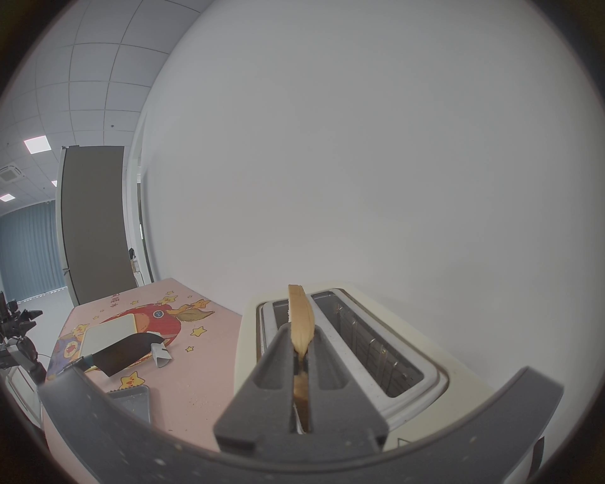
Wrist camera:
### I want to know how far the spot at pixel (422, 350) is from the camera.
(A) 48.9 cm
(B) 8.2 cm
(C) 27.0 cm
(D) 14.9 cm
B

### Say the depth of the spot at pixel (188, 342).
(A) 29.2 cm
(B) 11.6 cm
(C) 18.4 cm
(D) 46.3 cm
A

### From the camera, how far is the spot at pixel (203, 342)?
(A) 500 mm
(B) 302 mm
B

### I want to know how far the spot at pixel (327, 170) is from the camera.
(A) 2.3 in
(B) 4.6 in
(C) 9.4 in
C

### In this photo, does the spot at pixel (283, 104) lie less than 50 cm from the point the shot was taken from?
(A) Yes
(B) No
A

